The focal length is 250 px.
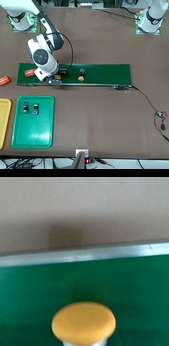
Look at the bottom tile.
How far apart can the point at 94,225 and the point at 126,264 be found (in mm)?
75

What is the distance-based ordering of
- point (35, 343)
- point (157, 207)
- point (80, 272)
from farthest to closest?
1. point (157, 207)
2. point (35, 343)
3. point (80, 272)

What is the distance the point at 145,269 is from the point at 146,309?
0.093 feet

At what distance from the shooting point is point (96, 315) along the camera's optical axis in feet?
0.556

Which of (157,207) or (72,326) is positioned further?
(157,207)

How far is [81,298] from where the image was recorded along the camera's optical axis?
16.8cm

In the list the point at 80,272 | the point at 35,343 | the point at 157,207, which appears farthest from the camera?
the point at 157,207

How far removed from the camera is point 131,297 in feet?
0.539

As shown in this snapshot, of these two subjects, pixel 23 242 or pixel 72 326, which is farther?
pixel 23 242

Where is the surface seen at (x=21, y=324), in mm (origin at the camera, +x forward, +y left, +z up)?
(178, 44, -44)

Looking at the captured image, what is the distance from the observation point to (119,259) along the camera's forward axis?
0.518ft

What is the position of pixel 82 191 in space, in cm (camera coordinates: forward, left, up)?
(21.5, 0.1, 5.9)

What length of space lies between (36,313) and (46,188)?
0.107 metres

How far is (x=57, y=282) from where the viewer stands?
0.541ft

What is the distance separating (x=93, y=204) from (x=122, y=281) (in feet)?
0.279

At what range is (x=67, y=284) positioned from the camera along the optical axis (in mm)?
165

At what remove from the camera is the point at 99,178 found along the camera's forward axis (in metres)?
0.211

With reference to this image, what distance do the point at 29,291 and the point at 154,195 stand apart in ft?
0.426

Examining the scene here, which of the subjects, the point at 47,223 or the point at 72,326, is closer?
the point at 72,326

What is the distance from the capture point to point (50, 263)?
162mm

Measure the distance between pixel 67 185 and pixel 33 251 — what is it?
0.066m

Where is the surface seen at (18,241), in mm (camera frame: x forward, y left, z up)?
(231, 59, 18)

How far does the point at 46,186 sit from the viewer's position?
21.6 cm
